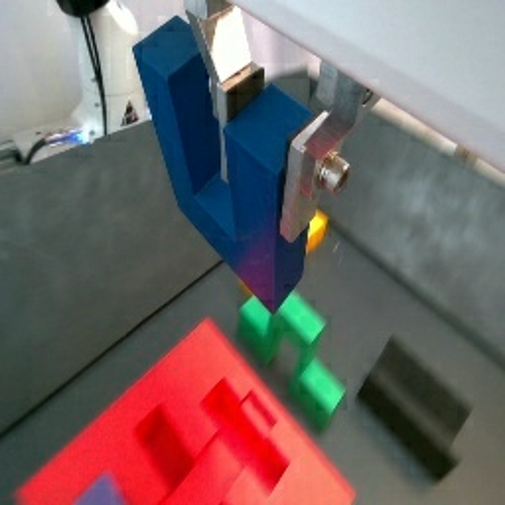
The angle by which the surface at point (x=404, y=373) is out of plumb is 39 deg.
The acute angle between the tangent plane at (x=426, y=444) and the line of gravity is 1 deg.
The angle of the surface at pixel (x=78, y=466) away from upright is 88 deg.
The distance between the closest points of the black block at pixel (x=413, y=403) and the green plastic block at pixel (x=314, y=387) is 3.8 cm.
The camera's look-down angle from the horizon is 42 deg.
